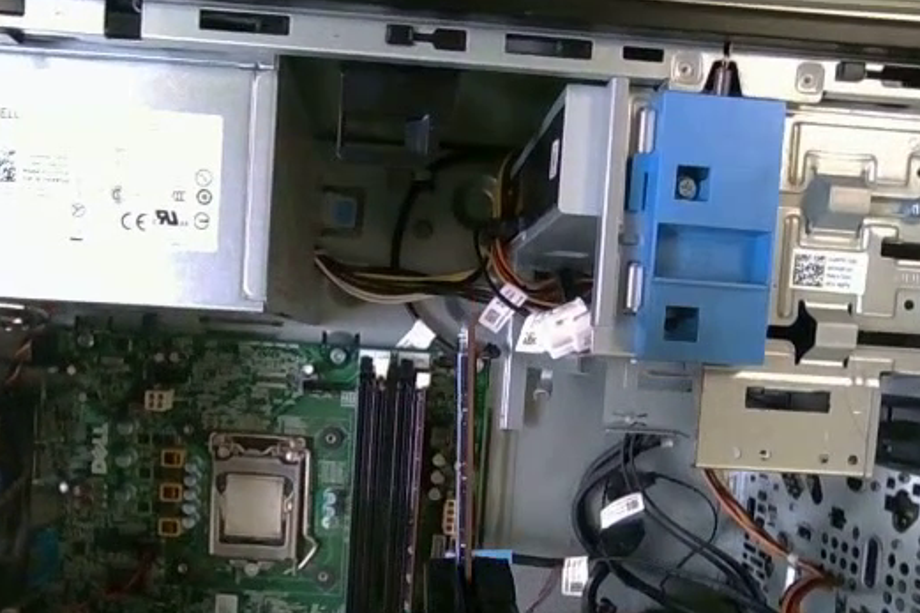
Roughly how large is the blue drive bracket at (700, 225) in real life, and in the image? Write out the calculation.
Actual size: about 8.1 cm
Edges: (690, 361), (711, 95)
Size in the image = sqrt((711 - 690)^2 + (361 - 95)^2) = 267 px
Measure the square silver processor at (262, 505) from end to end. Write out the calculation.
Actual size: about 6.5 cm
Edges: (261, 558), (264, 434)
Size in the image = sqrt((264 - 261)^2 + (558 - 434)^2) = 124 px
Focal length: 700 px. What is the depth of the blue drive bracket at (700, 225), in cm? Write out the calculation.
Distance from the camera = focal length * actual size / size in the image = 700 * 8.1 / 267 = 21.2 cm
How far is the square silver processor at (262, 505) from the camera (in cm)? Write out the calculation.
Distance from the camera = focal length * actual size / size in the image = 700 * 6.5 / 124 = 36.7 cm
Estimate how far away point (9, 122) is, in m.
0.217
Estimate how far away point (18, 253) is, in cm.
22.0
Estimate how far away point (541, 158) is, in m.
0.255
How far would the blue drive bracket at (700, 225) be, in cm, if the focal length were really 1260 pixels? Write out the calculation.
Distance from the camera = focal length * actual size / size in the image = 1260 * 8.1 / 267 = 38.2 cm
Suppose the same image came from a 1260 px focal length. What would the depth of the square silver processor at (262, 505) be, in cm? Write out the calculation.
Distance from the camera = focal length * actual size / size in the image = 1260 * 6.5 / 124 = 66.0 cm
